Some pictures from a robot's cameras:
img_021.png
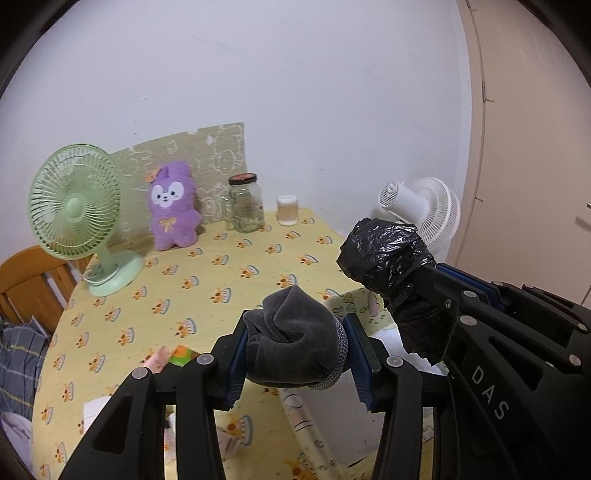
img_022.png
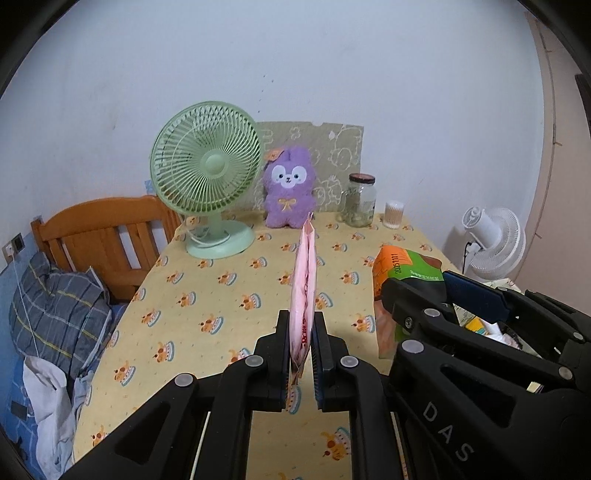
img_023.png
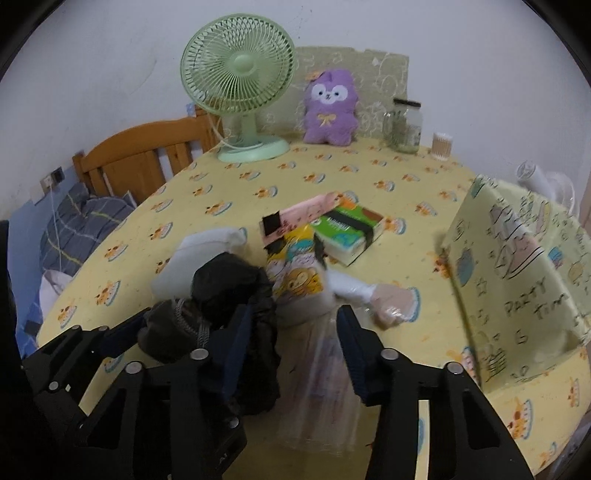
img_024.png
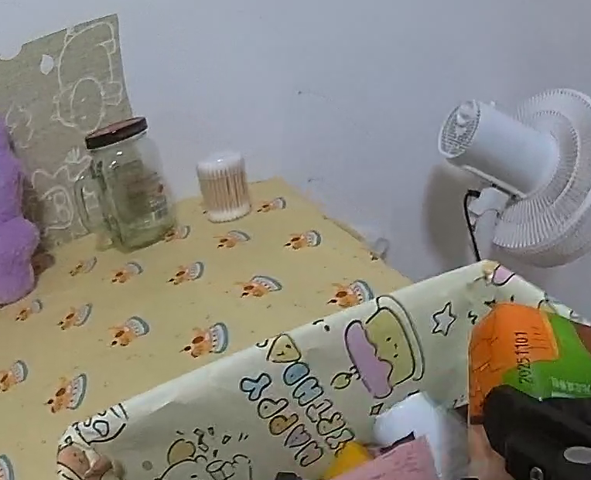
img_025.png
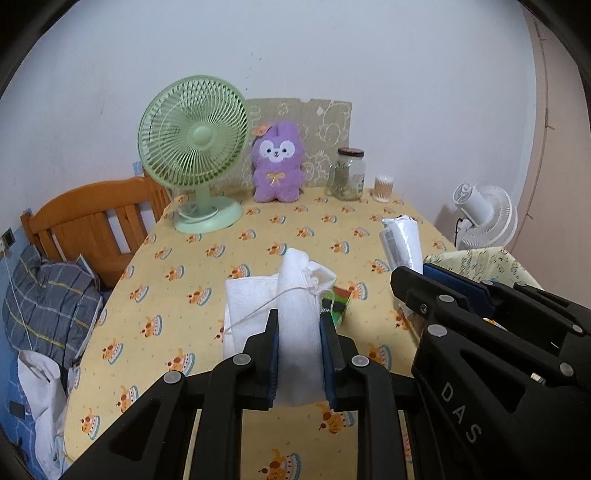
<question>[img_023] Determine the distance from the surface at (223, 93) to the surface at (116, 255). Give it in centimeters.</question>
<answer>Best guess: 31.5 cm.</answer>
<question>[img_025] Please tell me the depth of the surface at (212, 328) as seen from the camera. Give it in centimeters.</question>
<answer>I'd say 27.0 cm.</answer>
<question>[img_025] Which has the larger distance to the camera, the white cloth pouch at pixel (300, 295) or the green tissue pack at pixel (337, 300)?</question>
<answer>The farther one is the green tissue pack.</answer>
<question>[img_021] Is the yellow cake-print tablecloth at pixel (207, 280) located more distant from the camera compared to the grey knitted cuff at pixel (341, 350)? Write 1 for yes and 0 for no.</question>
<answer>1</answer>
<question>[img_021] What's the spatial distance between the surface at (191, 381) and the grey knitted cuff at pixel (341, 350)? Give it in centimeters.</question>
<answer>Looks like 6.0 cm.</answer>
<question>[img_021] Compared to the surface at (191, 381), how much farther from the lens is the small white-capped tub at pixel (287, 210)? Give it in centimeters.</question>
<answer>Around 51.4 cm deeper.</answer>
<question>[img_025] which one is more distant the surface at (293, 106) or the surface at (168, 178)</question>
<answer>The surface at (293, 106), it's more distant.</answer>
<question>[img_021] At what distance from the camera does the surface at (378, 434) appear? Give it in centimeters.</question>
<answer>It's 16.9 cm away.</answer>
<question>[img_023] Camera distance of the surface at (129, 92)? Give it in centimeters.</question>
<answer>Its depth is about 52.5 cm.</answer>
